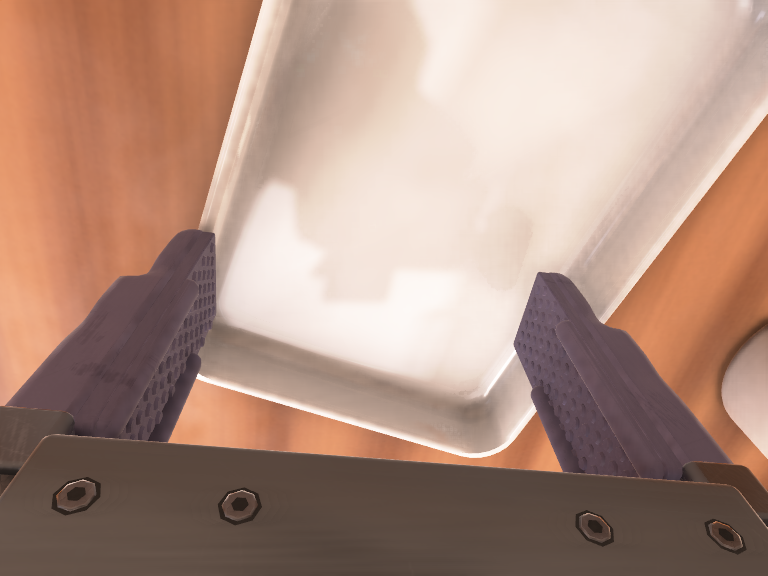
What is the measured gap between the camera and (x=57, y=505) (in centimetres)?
5.4

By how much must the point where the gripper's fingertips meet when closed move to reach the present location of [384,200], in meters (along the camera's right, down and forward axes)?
(0.003, -0.030, 0.012)

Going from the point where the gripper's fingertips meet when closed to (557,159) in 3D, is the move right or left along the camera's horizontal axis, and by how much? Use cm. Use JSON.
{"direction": "right", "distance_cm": 5.8}

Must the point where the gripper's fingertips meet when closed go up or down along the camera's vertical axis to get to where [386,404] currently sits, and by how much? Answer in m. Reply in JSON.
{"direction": "down", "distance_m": 0.044}

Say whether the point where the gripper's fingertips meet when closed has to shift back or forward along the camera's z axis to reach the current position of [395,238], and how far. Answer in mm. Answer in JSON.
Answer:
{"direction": "forward", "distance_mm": 18}

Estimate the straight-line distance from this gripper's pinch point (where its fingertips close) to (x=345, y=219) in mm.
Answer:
30

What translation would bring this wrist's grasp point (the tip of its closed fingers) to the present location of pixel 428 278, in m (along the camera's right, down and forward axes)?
(0.019, -0.005, 0.027)

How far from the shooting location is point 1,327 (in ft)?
0.61

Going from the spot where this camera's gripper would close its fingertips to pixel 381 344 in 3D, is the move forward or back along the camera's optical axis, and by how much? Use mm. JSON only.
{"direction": "forward", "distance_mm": 40}

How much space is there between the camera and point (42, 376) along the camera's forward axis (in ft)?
0.27

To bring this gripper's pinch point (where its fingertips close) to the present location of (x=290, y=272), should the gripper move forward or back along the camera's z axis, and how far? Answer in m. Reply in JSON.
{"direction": "forward", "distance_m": 0.023}

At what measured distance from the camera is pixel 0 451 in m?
0.07

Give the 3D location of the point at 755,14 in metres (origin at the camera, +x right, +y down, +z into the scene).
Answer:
(0.104, -0.077, 0.141)

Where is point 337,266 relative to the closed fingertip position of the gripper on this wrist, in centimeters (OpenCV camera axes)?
(-1.4, -0.9, 2.3)

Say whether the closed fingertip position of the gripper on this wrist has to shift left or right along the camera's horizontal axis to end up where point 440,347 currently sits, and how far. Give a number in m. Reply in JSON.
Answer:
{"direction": "right", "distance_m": 0.025}

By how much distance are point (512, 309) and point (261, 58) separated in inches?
4.77

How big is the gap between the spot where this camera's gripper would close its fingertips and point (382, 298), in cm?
3.0

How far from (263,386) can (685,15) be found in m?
0.17

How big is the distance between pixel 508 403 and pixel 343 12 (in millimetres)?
147

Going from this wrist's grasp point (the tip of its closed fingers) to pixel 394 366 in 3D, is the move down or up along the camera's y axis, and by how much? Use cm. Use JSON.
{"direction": "down", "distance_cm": 3.0}
